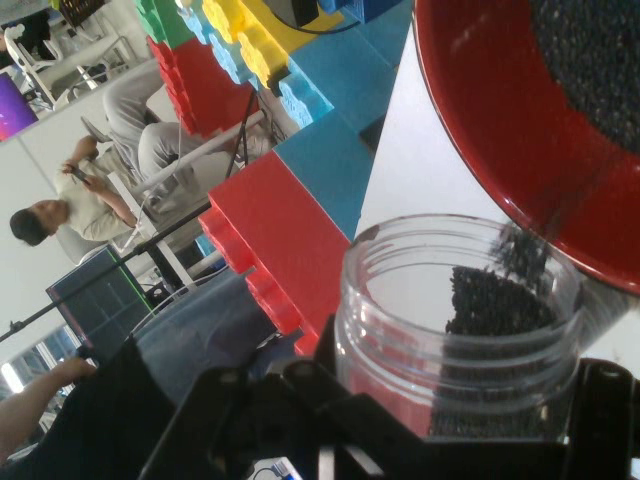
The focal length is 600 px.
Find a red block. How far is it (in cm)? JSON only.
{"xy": [267, 225], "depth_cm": 105.5}
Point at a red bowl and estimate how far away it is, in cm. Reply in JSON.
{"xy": [567, 184], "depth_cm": 25.0}
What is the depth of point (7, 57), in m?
4.152
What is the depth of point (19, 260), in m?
2.977
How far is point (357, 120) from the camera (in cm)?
112.8
